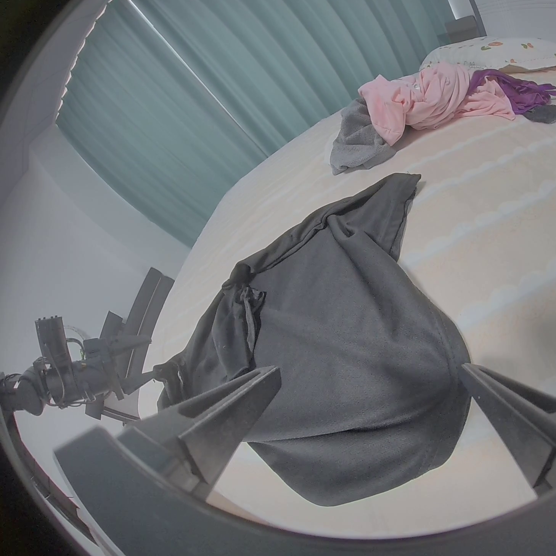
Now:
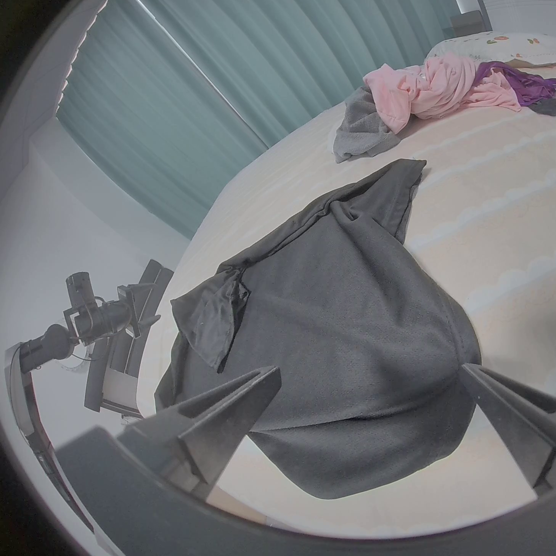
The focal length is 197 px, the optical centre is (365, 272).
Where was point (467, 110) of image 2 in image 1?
[462, 119]
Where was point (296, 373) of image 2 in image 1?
[296, 386]
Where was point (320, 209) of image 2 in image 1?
[318, 223]
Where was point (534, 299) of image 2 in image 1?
[525, 314]
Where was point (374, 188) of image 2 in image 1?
[369, 204]
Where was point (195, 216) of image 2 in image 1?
[195, 224]
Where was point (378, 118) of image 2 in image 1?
[373, 131]
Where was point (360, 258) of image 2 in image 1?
[357, 274]
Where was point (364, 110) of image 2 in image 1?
[359, 122]
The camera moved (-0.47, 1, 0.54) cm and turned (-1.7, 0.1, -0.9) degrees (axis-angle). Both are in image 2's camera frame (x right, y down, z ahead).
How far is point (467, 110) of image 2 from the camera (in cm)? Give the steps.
In image 1: (462, 119)
Lens distortion: too large to triangulate
Depth by eye ≈ 28.2 cm
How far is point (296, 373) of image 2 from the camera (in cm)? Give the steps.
In image 1: (296, 386)
Lens distortion: too large to triangulate
Depth by eye ≈ 16.7 cm
